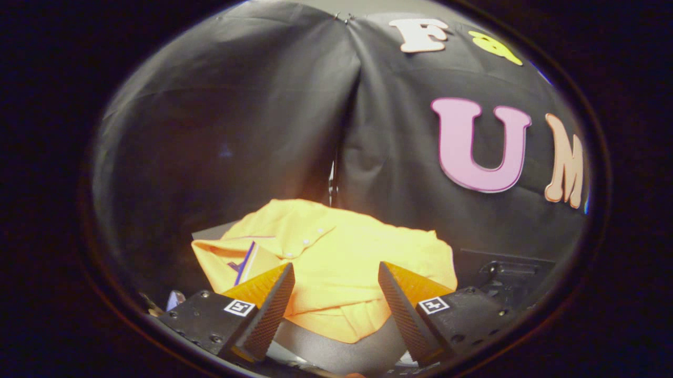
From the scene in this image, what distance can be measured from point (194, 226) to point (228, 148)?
0.236 metres

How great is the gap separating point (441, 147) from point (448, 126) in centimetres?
6.3

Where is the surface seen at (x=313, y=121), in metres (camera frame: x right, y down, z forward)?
(-0.070, -0.220, 0.399)

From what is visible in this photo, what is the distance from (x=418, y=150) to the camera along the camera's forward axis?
0.383m

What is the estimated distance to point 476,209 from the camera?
33.3 centimetres

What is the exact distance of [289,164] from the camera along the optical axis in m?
0.416

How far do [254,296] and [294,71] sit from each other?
482mm

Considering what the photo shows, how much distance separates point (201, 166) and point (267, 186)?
0.179 metres

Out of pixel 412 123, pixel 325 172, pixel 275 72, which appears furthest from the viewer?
pixel 325 172

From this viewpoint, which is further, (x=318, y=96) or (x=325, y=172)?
(x=325, y=172)

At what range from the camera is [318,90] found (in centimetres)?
36.4

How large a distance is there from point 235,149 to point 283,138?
0.386ft

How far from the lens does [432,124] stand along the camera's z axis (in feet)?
1.112

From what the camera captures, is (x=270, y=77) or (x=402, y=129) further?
(x=402, y=129)

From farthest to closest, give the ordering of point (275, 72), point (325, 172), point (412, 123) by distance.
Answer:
1. point (325, 172)
2. point (412, 123)
3. point (275, 72)

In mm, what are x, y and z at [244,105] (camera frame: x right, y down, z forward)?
(-209, -224, 280)

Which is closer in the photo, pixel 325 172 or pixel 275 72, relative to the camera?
pixel 275 72

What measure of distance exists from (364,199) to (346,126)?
0.255 metres

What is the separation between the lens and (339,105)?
41.3cm

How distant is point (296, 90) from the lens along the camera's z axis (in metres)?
0.335

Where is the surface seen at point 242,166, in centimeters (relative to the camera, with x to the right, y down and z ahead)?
(-22.4, -7.7, 34.0)

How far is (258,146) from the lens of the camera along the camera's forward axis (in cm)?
34.6

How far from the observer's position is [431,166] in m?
0.378
